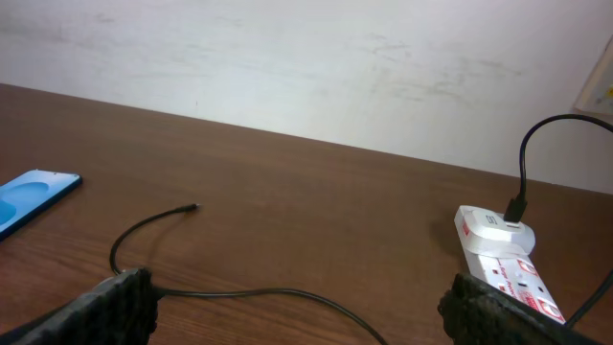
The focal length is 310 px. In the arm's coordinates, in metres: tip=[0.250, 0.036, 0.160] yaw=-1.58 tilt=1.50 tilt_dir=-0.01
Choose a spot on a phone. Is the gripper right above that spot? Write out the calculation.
Phone: at (34, 191)
Spot straight below the gripper: below the image
Gap right in the image: about -0.320 m
Gap up in the image: about 0.252 m
Image right, in the arm's axes = (cos(yaw), sin(yaw)) = (cos(-1.58), sin(-1.58)) = (-0.009, -1.000)
Image up, in the arm's axes = (-sin(yaw), cos(yaw)) = (1.000, -0.009)
Move = gap right * image right + gap up * image up = -0.320 * (-0.009, -1.000) + 0.252 * (1.000, -0.009) = (0.255, 0.318) m
New position = tip + move = (0.250, 0.036) + (0.255, 0.318) = (0.505, 0.354) m
Length of the move = sqrt(0.255^2 + 0.318^2) = 0.408 m
Lined up (within 0.02 m)? 0.408 >= 0.02, so no
